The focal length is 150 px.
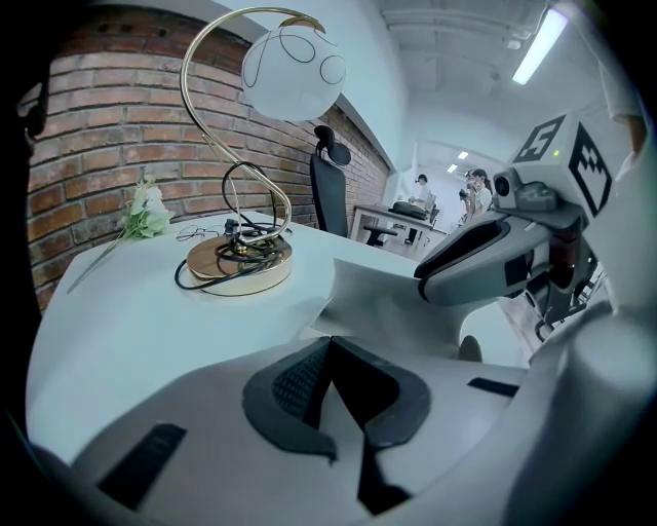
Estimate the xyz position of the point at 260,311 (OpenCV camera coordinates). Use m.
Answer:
(-0.069, 0.049, 0.140)

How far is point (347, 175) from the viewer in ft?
4.012

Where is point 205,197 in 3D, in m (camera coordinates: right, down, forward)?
(-0.425, -0.218, 0.418)

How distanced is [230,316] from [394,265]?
0.285 meters

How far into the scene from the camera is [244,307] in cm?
14.0

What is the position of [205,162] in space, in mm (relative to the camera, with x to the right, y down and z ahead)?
(-408, -323, 370)

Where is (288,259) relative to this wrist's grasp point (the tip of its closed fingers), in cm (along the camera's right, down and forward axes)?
(-6.2, -5.6, 8.6)

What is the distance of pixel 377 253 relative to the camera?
0.346 metres

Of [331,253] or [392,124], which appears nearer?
[331,253]

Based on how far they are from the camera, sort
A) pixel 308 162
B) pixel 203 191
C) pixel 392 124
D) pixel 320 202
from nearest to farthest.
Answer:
pixel 203 191
pixel 320 202
pixel 308 162
pixel 392 124

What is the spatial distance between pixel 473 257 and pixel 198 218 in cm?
65.7

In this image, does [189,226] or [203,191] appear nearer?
[189,226]

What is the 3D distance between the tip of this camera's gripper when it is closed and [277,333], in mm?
56

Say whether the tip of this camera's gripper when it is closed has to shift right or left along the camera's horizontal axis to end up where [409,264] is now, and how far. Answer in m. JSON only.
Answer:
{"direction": "right", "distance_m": 0.164}

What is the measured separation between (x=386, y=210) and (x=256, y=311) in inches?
75.52

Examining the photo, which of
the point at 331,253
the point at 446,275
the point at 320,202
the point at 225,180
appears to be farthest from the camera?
the point at 320,202

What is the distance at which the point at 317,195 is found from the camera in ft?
2.016

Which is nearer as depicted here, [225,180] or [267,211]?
[225,180]

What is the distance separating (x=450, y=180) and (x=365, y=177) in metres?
2.864

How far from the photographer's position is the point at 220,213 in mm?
485

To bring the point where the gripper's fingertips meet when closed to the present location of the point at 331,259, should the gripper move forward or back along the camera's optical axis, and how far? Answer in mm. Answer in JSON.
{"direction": "forward", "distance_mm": 166}

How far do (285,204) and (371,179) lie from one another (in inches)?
75.96

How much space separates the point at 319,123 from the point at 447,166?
3.701 metres

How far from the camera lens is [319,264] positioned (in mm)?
251

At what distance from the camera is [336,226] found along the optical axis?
0.820 meters

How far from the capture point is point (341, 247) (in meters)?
0.343

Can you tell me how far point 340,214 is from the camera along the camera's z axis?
880 millimetres
